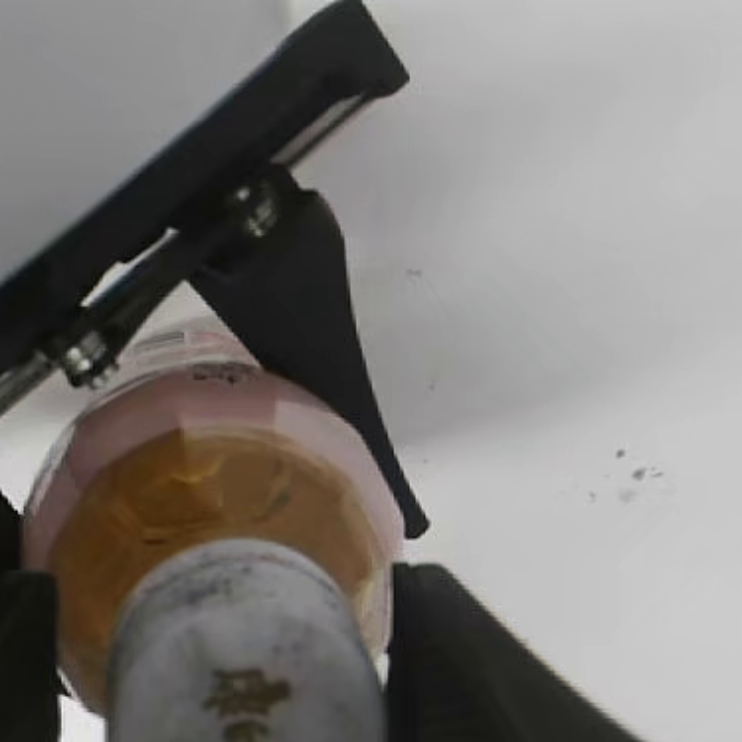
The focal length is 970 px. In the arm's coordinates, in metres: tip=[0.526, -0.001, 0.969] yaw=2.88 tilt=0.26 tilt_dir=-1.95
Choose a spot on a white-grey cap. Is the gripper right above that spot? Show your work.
White-grey cap: pixel (240, 723)
Going straight down, the gripper lands at: (229, 641)
Offset right in the picture ~ 0.000 m
Offset up in the picture ~ 0.001 m
Picture right, in the arm's axes = (cos(yaw), sin(yaw)) = (cos(2.88), sin(2.88)) = (-0.966, 0.259)
Picture up, in the arm's axes = (-sin(yaw), cos(yaw)) = (-0.259, -0.966)
Move = offset right * picture right + offset up * picture up = 0.000 * (-0.966, 0.259) + 0.001 * (-0.259, -0.966) = (0.000, -0.001) m
New position = tip + move = (0.526, -0.001) + (0.000, -0.001) = (0.526, -0.002) m
Length of the move = sqrt(0.000**2 + (-0.001)**2) = 0.001 m
Lined up (within 0.02 m)? 0.001 < 0.02, so yes
